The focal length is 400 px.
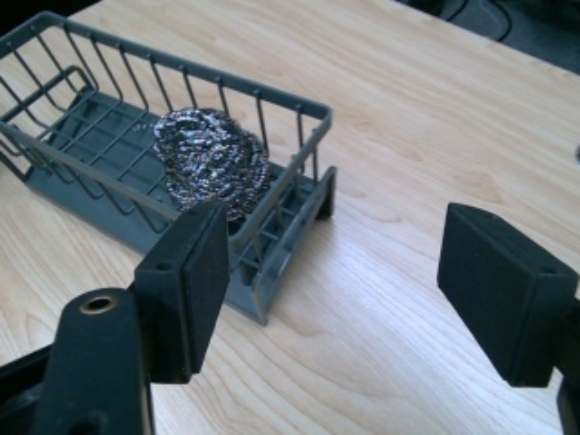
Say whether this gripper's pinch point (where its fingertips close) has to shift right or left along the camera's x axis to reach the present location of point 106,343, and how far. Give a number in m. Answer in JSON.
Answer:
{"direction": "left", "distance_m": 0.039}

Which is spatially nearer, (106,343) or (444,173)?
(106,343)

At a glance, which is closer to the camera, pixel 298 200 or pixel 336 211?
pixel 298 200

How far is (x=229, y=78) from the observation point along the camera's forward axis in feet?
0.741

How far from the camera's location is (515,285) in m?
0.072

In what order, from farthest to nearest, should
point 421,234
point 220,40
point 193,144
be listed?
point 220,40
point 421,234
point 193,144

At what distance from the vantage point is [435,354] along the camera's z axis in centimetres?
22.9

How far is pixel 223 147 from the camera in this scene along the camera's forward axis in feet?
0.657

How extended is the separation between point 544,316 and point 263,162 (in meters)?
0.167

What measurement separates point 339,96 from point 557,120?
18.5 cm

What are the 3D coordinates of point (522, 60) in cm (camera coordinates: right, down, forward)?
(22.3, -15.0, 36.8)

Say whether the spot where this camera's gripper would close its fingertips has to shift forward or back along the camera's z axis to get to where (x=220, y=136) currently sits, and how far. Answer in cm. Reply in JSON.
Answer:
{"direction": "forward", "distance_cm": 9.0}

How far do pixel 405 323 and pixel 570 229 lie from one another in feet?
0.455

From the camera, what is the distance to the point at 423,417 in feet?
0.694

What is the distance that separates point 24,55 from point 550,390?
55.9cm

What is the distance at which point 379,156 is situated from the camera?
0.315 metres

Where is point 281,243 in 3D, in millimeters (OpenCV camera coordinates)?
(-4, 14, 213)

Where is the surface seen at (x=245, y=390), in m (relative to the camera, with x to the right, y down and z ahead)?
(-0.025, 0.100, 0.227)

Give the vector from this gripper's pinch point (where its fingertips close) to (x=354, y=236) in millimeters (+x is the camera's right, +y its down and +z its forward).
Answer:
(33, 7, 165)

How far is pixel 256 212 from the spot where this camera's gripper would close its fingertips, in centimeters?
6.5

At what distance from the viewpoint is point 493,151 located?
0.309 m

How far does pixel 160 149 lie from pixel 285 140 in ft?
0.477

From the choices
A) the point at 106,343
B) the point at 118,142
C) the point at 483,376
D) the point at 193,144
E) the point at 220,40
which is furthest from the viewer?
the point at 220,40

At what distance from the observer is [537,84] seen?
13.72 inches

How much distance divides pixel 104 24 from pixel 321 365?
1.474 ft

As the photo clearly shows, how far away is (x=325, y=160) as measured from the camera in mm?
319

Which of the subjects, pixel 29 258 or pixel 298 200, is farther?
pixel 29 258
